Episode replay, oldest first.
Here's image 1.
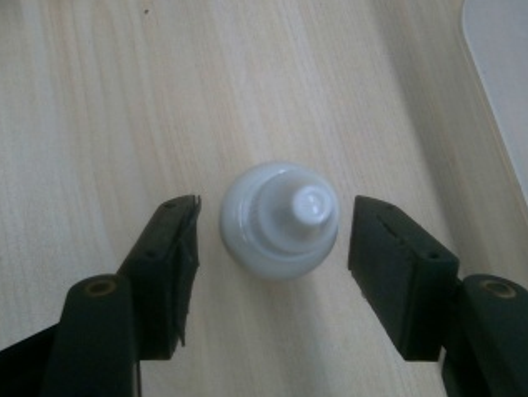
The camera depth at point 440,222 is 15 centimeters.
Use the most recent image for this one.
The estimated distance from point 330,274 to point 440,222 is 5 centimeters.
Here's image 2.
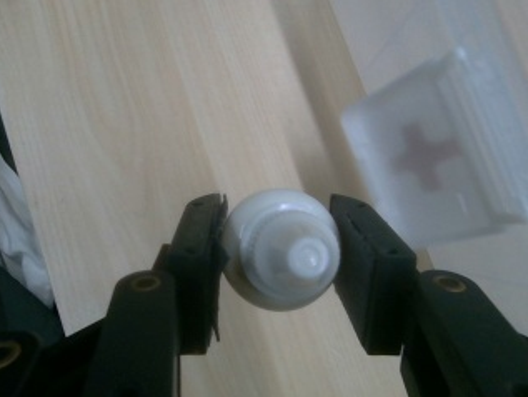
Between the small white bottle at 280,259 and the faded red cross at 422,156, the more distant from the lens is the faded red cross.
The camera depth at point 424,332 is 7 centimeters.
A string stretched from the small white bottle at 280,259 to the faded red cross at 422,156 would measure 10 centimeters.
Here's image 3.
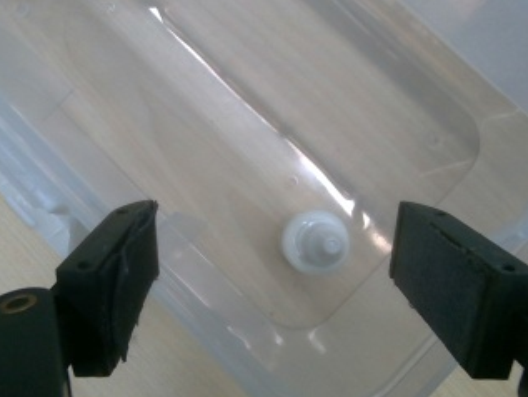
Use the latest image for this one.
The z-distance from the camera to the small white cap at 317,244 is 22 centimeters.
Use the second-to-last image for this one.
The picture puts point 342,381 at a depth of 21 centimeters.
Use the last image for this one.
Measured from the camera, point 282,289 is 22 centimeters away.
